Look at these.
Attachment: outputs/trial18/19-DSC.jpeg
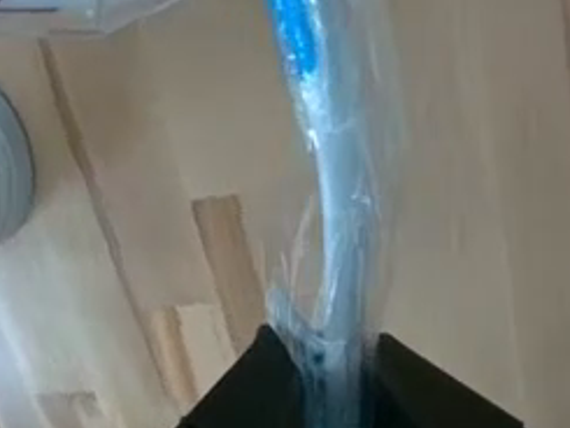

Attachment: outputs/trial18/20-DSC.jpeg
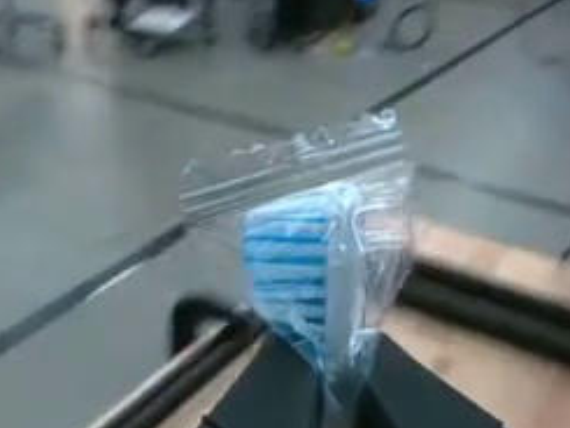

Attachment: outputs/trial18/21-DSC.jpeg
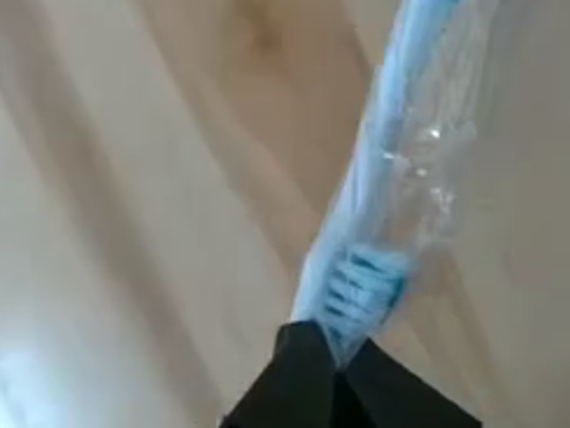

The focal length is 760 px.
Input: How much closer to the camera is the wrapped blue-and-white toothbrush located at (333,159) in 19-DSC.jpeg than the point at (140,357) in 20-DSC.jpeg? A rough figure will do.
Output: 1896 mm
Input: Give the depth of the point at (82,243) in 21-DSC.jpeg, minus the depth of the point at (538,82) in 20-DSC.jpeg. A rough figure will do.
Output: -3976 mm
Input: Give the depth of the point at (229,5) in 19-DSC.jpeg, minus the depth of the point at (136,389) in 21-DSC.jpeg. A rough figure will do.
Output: 96 mm
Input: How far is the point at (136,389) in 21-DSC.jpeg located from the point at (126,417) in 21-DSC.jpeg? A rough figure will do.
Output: approx. 12 mm
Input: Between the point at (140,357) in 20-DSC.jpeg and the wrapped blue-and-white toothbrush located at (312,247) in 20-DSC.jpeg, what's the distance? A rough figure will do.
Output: approx. 1973 mm
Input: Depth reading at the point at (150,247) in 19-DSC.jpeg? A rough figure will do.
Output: approx. 354 mm
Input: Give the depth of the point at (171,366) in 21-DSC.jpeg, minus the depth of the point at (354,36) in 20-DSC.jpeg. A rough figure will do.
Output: -4622 mm
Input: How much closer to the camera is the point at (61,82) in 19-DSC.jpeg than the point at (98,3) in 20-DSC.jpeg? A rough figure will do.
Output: 4393 mm
